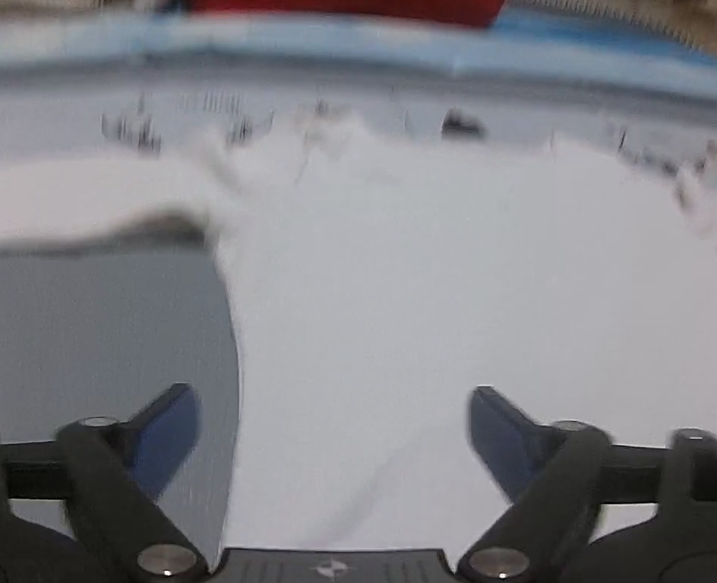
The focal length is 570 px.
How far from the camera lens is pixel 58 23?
2.436 feet

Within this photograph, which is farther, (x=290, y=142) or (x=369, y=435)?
(x=290, y=142)

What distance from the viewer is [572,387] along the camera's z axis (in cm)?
34.7

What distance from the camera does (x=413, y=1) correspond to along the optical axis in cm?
88.4

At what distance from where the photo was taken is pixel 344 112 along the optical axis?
0.631 m

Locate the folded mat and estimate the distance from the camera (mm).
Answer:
(275,52), 732 mm

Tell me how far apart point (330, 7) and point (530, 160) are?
0.507 metres

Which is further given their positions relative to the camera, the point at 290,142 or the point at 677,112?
the point at 677,112

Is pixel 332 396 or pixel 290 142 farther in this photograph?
pixel 290 142

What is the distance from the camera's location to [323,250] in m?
0.420

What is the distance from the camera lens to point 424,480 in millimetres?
288

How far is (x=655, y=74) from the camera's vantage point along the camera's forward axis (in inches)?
35.39

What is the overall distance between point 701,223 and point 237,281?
477mm

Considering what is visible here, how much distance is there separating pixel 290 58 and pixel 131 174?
359 mm

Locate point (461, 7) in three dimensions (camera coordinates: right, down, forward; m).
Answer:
(0.187, -0.498, 0.902)

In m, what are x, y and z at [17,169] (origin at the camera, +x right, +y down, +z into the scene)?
(-0.325, -0.113, 0.462)

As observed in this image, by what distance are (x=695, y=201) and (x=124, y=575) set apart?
645 millimetres

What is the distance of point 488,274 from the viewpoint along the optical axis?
0.425 meters

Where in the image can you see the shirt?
[427,283]
